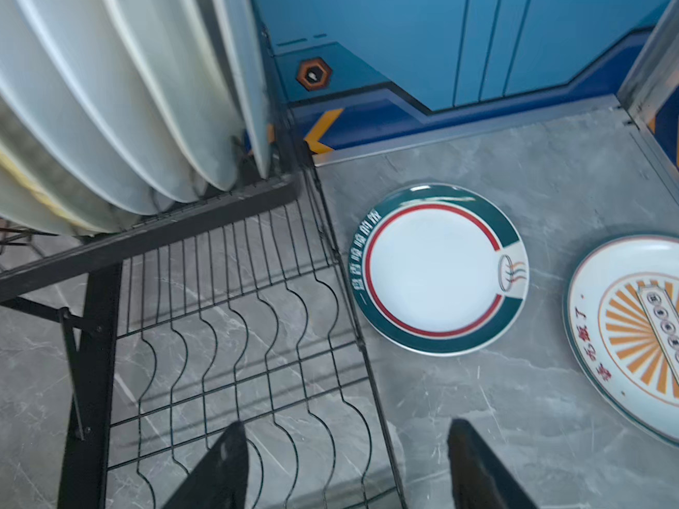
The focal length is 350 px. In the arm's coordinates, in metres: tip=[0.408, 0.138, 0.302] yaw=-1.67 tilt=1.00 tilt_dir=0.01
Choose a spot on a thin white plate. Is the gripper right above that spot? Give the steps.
Thin white plate: at (152, 12)
Where the gripper would land: (392, 447)
Offset right in the picture: about -0.064 m
Offset up in the picture: about 0.128 m
Picture right, in the arm's axes = (cos(yaw), sin(yaw)) = (cos(-1.67), sin(-1.67)) = (-0.099, -0.995)
Picture up, in the arm's axes = (-sin(yaw), cos(yaw)) = (0.995, -0.099)
Move = offset right * picture right + offset up * picture up = -0.064 * (-0.099, -0.995) + 0.128 * (0.995, -0.099) = (0.134, 0.051) m
Target = tip + move = (0.408, 0.138) + (0.134, 0.051) = (0.542, 0.189) m
Distance to move = sqrt(0.134^2 + 0.051^2) = 0.143 m
Lined up (within 0.02 m)? 0.143 >= 0.02, so no
